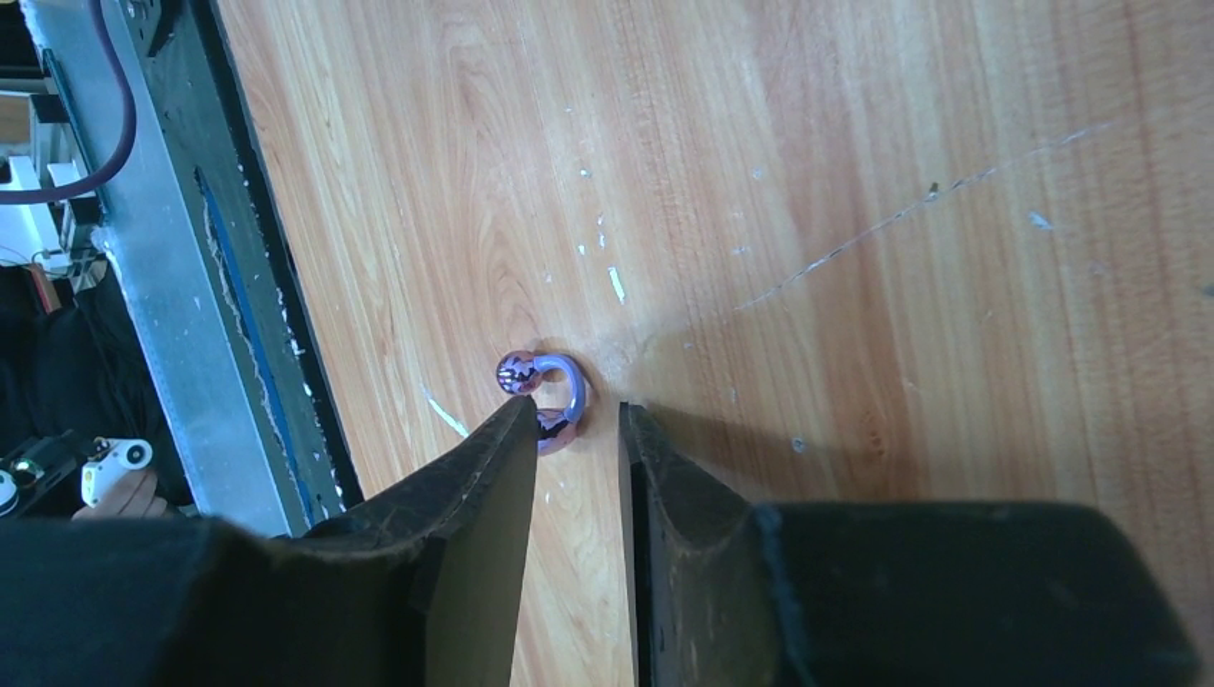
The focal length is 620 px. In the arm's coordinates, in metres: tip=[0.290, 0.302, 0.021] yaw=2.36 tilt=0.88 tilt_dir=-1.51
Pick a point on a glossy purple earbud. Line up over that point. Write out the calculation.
Glossy purple earbud: at (524, 365)
Where the gripper would land: (609, 398)
Offset right in the picture ≈ -0.027 m
Offset up in the picture ≈ 0.003 m
Picture right, in the arm's axes = (cos(yaw), sin(yaw)) = (cos(2.36), sin(2.36)) = (-0.710, 0.704)
Picture up, in the arm's axes = (-sin(yaw), cos(yaw)) = (-0.704, -0.710)
Move = offset right × picture right + offset up × picture up = -0.027 × (-0.710, 0.704) + 0.003 × (-0.704, -0.710) = (0.017, -0.021) m
Target = tip + move = (0.290, 0.302) + (0.017, -0.021) = (0.307, 0.281) m
Length of the move = √(0.017² + (-0.021)²) = 0.027 m
Lined up before moving (within 0.02 m)? 0.027 ≥ 0.02, so no
